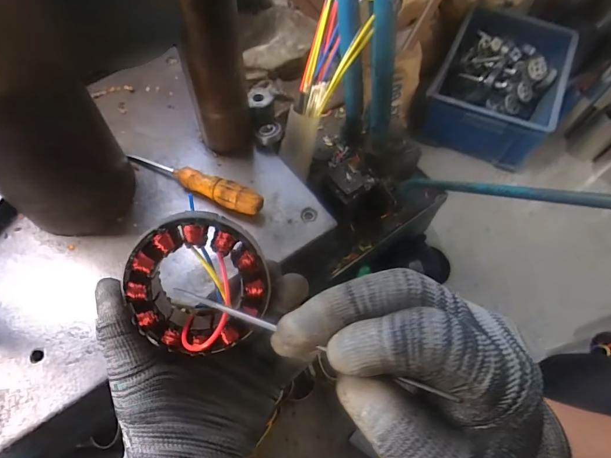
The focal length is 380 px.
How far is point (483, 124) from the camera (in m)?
0.929
